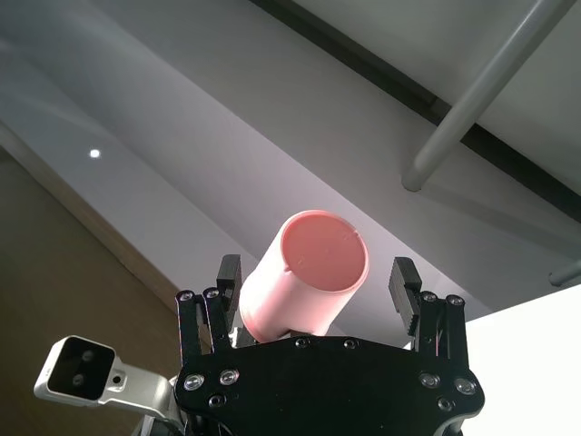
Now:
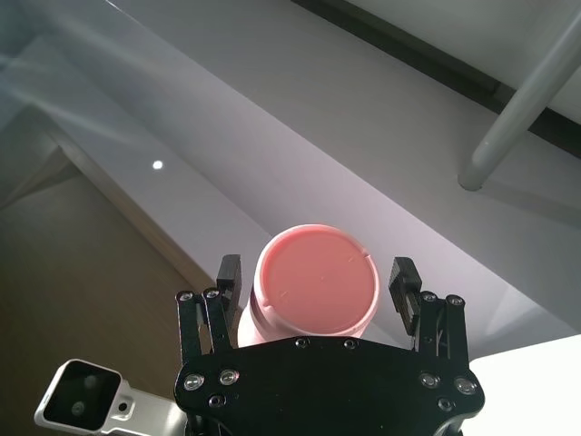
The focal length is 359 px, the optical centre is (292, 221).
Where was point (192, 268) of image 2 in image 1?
[138, 260]
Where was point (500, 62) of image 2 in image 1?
[438, 79]
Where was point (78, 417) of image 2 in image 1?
[78, 388]
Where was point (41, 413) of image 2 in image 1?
[45, 385]
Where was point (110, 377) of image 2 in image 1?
[105, 352]
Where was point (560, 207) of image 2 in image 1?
[482, 208]
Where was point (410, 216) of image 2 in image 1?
[360, 212]
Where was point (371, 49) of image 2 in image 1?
[326, 55]
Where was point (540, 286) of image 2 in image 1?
[466, 275]
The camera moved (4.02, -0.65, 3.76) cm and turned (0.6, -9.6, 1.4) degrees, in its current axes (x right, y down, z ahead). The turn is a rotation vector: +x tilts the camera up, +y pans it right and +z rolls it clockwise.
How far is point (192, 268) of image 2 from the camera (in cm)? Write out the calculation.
In image 1: (138, 260)
Lens distortion: small
Corrected for the turn = (138, 260) rotated by (-0.6, 9.6, -1.4) degrees = (206, 264)
Disparity in x = 206 − 192 = 14 px
Pixels from centre = 206 − 292 = -86 px
Depth = (focal length × move right − pixels from centre × move ahead) / disparity = (359 × 4.02 − (-86) × 3.76) / 14 = (1443.18 − (-323.36)) / 14 = 1766.54 / 14 = 126.2 cm
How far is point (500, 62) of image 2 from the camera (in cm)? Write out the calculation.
In image 1: (438, 79)
Lens distortion: small
Corrected for the turn = (438, 79) rotated by (-0.6, 9.6, -1.4) degrees = (509, 67)
Disparity in x = 509 − 500 = 9 px, too small to triangulate
Depth by eye ≈ 71.7 cm
